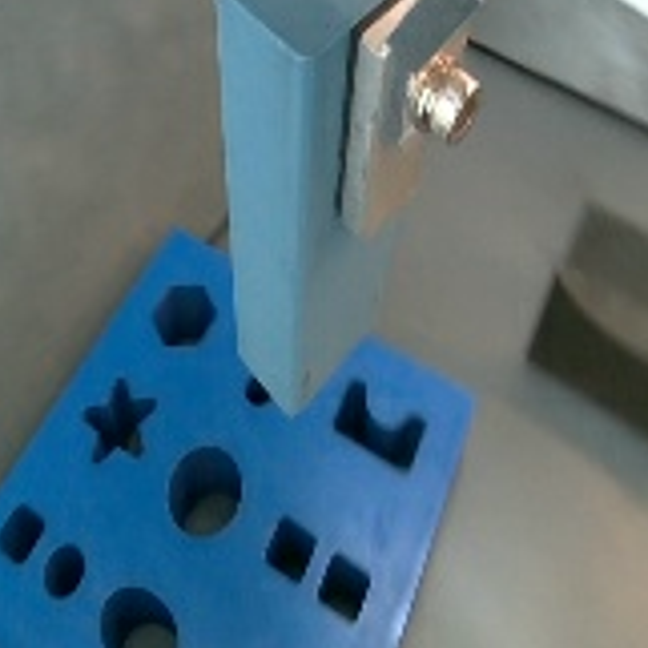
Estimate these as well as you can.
1. please estimate depth for point (287, 432)
[m] Round it.
That's 0.39 m.
2. point (476, 235) further from lens than point (545, 565)
Yes
3. How far away from the viewer does point (637, 263) sit? [m] Round it.
0.48 m, roughly.
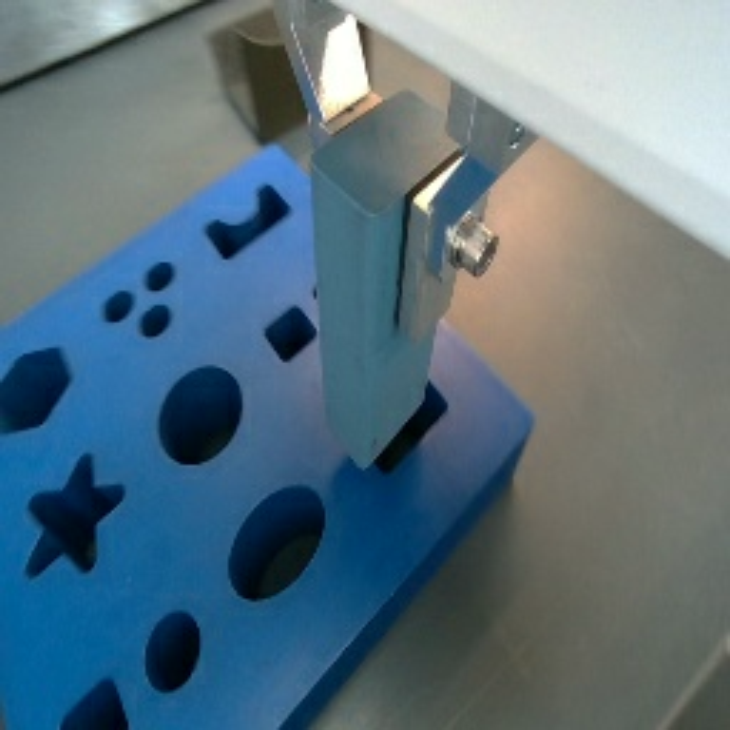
4. please estimate depth for point (112, 557)
[m] Round it.
That's 0.20 m.
5. point (303, 637) further from lens than point (323, 38)
Yes
6. How far away from the viewer does point (303, 112) sit? [m] Round it.
0.41 m, roughly.
